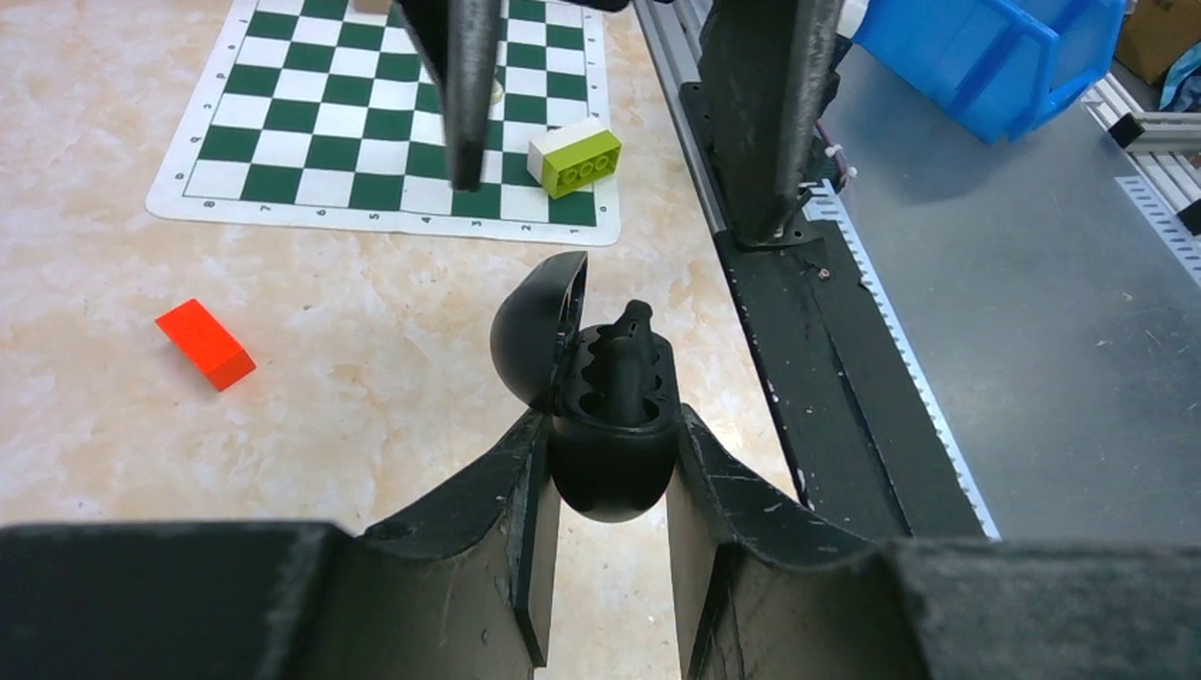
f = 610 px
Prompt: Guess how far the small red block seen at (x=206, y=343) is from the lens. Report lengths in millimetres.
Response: 353 mm

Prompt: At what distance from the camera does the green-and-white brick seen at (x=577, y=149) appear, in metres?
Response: 0.477 m

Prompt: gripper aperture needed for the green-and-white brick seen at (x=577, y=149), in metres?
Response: 0.048 m

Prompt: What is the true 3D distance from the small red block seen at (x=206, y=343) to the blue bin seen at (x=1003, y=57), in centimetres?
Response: 69.2 cm

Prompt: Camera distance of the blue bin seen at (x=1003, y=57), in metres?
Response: 0.566 m

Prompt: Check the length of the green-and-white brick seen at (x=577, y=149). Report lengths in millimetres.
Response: 72 mm

